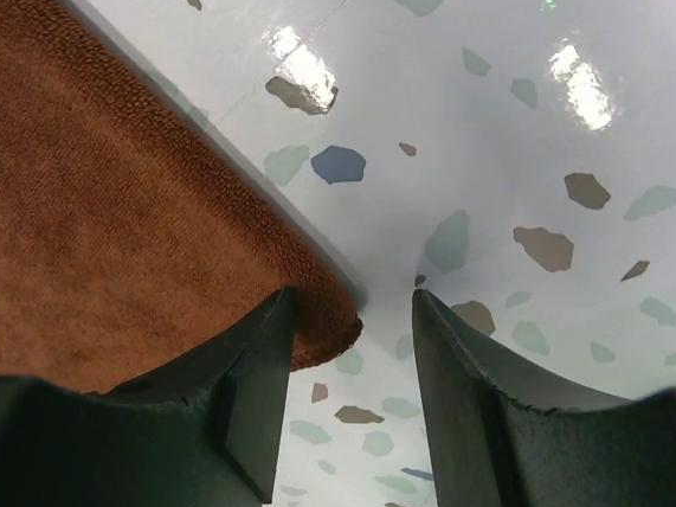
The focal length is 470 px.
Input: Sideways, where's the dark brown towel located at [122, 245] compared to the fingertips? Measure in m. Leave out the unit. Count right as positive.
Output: -0.079
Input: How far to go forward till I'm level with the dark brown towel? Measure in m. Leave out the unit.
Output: 0.019
